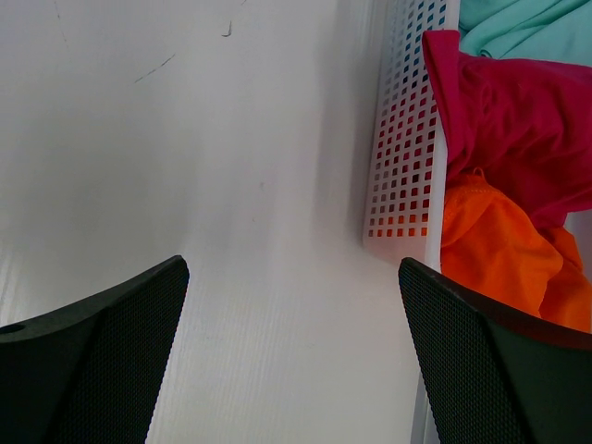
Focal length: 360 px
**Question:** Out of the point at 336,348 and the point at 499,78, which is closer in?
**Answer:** the point at 499,78

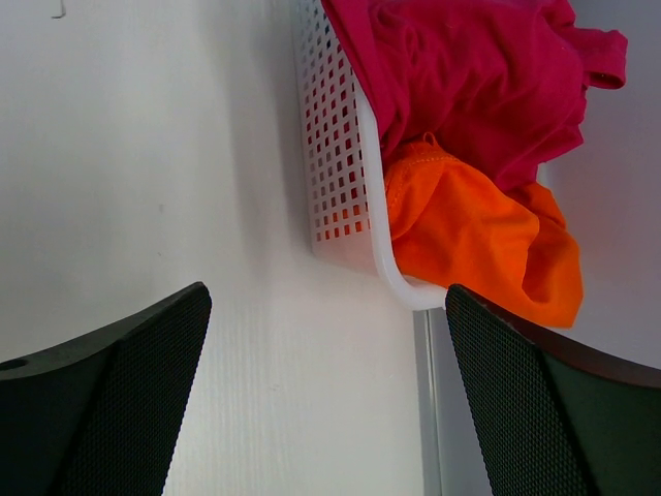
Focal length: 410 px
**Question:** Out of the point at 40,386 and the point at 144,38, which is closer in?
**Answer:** the point at 40,386

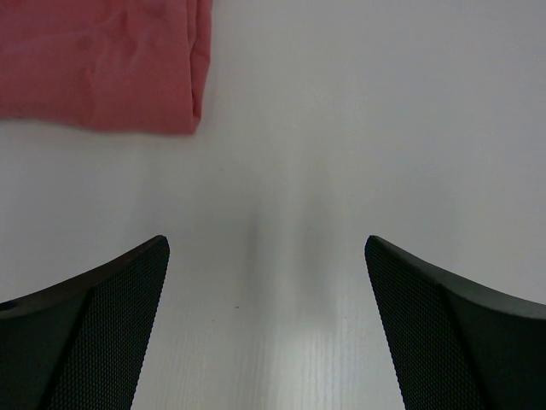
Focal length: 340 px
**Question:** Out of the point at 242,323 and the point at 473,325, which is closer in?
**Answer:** the point at 473,325

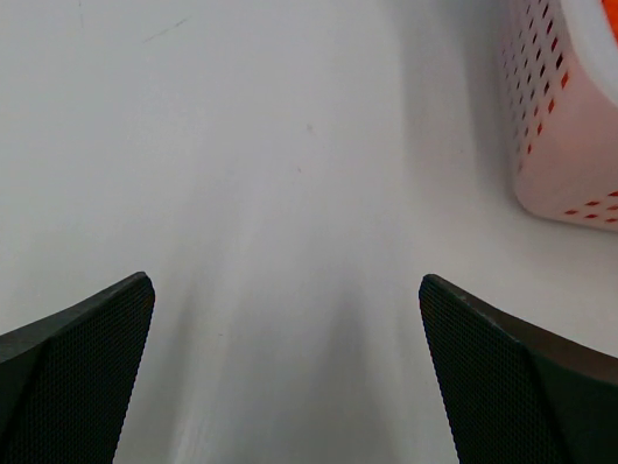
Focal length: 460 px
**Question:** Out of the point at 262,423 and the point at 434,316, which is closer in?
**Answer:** the point at 434,316

